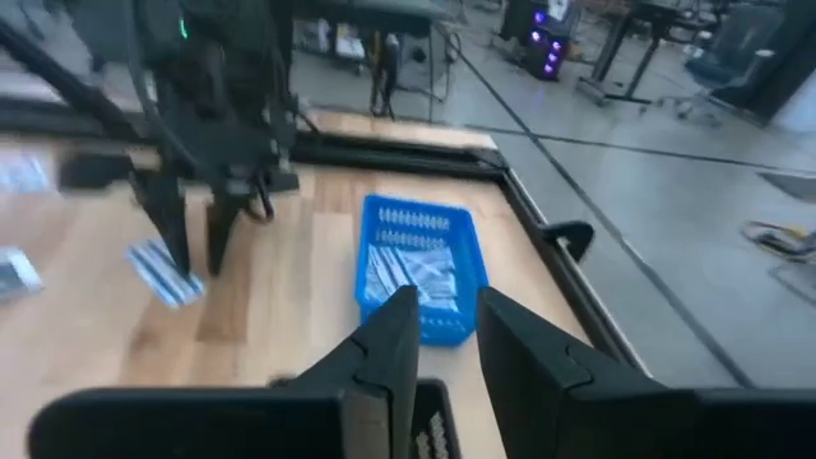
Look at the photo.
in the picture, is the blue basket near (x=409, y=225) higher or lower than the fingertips higher
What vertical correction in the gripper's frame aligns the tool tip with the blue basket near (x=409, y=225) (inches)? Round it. 4 inches down
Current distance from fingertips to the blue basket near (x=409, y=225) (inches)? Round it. roughly 13 inches
